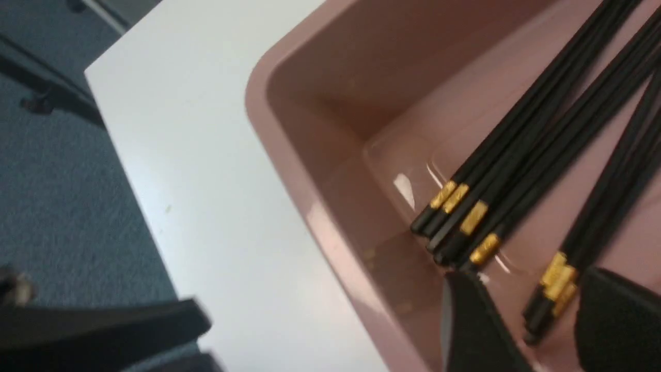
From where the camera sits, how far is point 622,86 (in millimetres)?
251

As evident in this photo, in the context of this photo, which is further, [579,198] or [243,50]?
[243,50]

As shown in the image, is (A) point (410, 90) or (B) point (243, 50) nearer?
(A) point (410, 90)

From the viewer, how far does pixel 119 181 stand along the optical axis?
152.0 centimetres

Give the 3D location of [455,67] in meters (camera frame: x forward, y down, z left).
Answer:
(0.294, -0.077, -0.078)

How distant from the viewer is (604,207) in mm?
239

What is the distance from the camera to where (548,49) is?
27.8 cm

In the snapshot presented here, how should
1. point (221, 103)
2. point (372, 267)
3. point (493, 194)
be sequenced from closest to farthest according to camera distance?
1. point (372, 267)
2. point (493, 194)
3. point (221, 103)

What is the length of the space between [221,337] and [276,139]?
6.45 inches

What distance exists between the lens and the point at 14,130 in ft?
6.028

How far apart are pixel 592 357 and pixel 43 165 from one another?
6.368ft

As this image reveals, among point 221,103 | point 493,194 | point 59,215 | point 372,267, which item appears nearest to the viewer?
point 372,267

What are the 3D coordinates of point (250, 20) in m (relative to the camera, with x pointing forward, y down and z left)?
(0.397, -0.144, 0.068)

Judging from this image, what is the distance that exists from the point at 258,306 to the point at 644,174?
0.773 ft

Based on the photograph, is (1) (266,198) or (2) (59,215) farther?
(2) (59,215)

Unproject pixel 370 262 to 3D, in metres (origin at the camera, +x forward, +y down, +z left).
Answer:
(0.194, 0.030, -0.016)

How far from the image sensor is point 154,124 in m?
0.406

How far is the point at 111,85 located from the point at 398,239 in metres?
0.340

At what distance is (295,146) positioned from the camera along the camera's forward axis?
8.68 inches

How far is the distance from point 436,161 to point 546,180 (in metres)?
0.063

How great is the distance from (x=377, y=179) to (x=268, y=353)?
0.430ft

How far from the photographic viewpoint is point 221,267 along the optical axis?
0.332 metres

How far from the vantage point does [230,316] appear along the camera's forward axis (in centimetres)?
31.8
